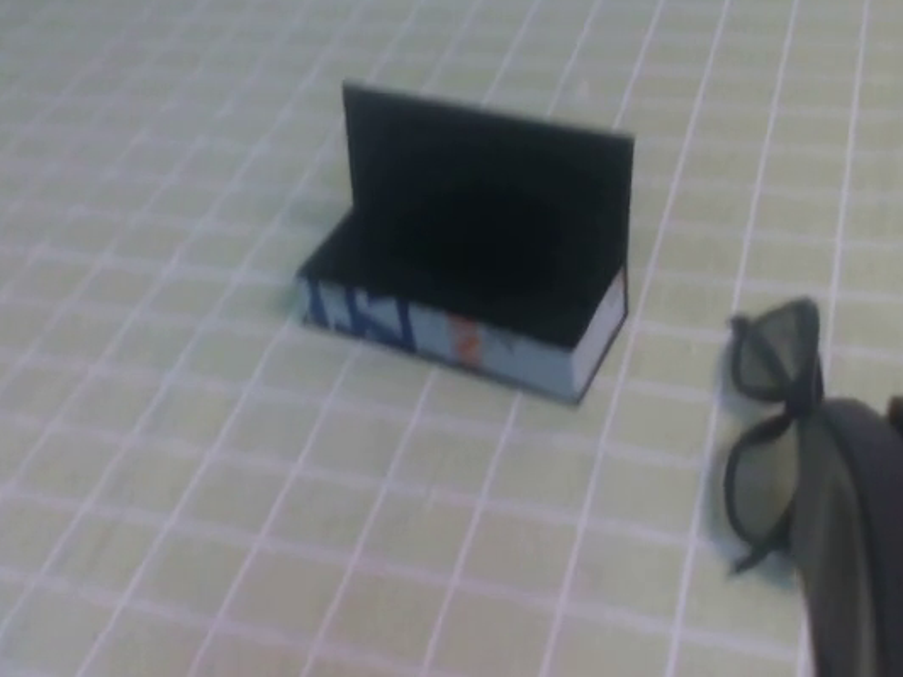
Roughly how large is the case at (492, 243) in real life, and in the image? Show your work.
Real size ≈ 15.8 cm
Endpoints: (350, 209), (627, 277)
Size in the image = √((627 - 350)² + (277 - 209)²) = 285 px
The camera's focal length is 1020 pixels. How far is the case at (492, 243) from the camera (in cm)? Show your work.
Depth = focal length · real size / size in the image = 1020 · 15.8 / 285 = 56.5 cm
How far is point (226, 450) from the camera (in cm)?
49.1
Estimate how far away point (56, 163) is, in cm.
66.6
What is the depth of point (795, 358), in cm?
47.5
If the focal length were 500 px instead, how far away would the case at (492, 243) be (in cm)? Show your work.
Depth = focal length · real size / size in the image = 500 · 15.8 / 285 = 27.7 cm
